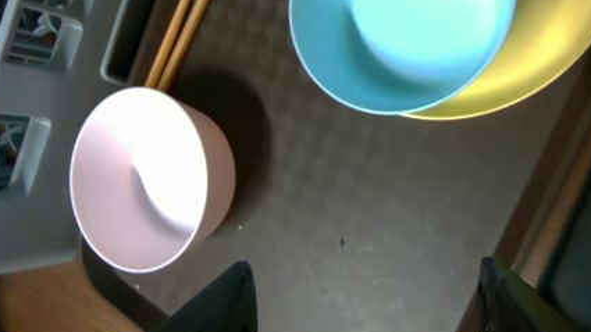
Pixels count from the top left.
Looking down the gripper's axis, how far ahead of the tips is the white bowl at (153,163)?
228 mm
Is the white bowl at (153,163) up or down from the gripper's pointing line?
Down
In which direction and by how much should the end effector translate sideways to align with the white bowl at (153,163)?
Left by 156 mm
